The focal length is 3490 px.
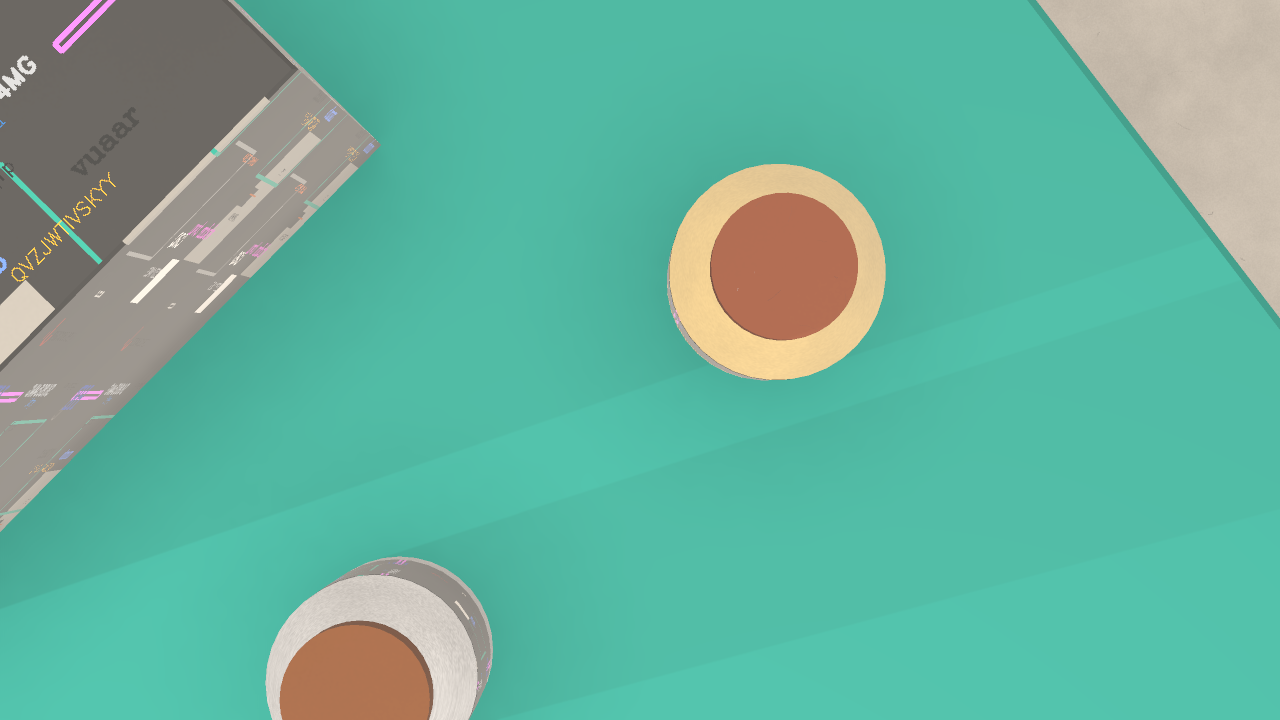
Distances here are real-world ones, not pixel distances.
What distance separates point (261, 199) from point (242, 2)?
0.370ft

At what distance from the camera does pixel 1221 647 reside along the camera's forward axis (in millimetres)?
828

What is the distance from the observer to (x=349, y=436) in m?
0.829

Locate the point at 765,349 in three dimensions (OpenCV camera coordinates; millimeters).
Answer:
(26, -2, 733)

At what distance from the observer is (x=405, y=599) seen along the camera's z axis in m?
0.730

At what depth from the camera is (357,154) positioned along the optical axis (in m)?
0.804

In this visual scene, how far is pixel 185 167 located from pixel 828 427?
24.3cm

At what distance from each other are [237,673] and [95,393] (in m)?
0.096

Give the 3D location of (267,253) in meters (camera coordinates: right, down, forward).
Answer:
(-0.087, -0.025, 0.816)

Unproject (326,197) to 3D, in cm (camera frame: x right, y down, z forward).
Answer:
(-7.4, -3.8, 82.3)

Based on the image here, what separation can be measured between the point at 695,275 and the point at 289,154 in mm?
90

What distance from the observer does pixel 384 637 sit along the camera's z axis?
2.287 feet

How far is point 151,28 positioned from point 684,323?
0.534ft

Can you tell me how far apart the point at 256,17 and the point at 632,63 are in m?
0.090

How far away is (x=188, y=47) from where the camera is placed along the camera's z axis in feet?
2.056

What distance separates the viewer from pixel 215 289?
0.790 meters

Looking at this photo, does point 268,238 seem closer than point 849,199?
No

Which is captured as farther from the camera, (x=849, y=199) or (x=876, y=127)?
(x=876, y=127)

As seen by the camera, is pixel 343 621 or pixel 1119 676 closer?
pixel 343 621

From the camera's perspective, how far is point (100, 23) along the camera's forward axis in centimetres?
62.7

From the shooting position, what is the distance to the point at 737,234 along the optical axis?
712 millimetres
